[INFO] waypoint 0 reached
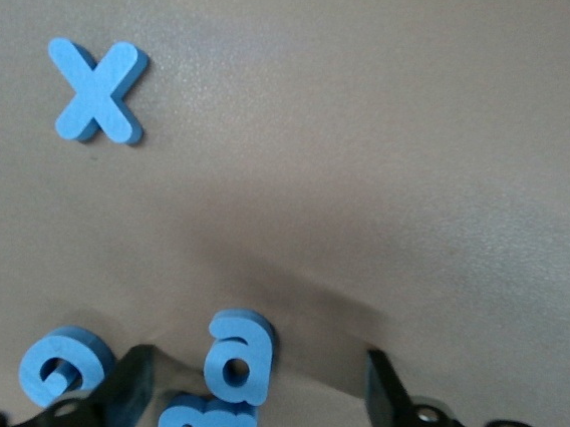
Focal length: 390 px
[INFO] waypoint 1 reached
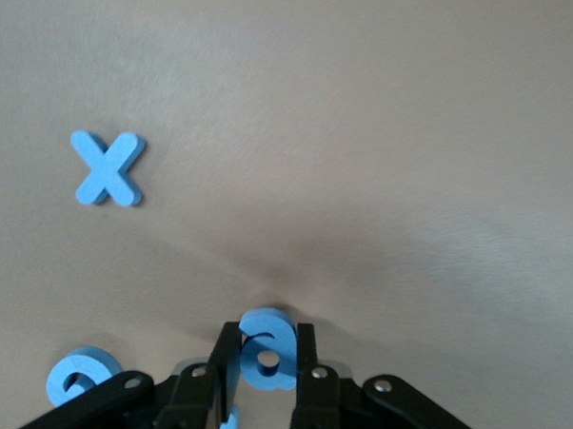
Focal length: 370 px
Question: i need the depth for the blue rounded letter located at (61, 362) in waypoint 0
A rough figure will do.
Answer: About 145 mm.

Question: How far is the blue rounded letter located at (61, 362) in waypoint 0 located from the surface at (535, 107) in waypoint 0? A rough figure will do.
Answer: About 193 mm.

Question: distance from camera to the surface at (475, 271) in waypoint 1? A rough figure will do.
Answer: About 169 mm.

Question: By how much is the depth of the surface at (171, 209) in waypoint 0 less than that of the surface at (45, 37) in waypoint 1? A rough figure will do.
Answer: 22 mm.

